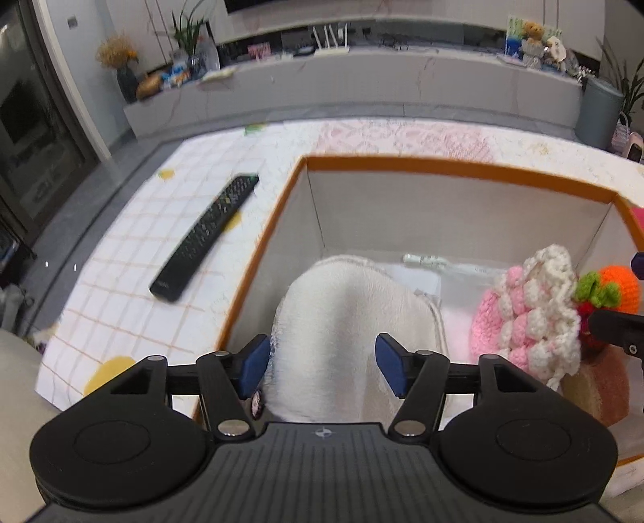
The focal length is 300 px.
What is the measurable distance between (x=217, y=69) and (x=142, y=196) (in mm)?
1571

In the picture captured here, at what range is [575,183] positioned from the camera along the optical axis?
0.607ft

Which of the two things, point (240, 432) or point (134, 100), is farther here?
point (134, 100)

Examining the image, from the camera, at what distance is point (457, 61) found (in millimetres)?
1152

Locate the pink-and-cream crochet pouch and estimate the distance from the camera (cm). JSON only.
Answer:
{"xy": [531, 314], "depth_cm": 16.2}

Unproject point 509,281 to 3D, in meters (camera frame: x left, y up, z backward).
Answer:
(-0.134, -0.008, -0.189)

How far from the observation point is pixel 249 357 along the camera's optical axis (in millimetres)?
107

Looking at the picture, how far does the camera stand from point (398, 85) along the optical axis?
134.9 centimetres

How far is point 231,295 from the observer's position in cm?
30.8

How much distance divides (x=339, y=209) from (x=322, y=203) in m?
0.02

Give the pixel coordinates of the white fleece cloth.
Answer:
(353, 322)

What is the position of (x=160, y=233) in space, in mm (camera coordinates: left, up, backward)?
(242, 55, -400)

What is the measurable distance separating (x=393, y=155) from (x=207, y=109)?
6.114ft

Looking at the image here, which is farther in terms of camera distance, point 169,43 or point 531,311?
point 169,43

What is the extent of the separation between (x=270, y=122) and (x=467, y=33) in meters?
1.28

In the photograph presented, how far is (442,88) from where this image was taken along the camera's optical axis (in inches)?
51.14

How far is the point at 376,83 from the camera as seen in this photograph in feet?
4.49

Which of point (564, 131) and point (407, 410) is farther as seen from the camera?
point (564, 131)

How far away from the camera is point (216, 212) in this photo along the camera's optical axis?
38.5 cm
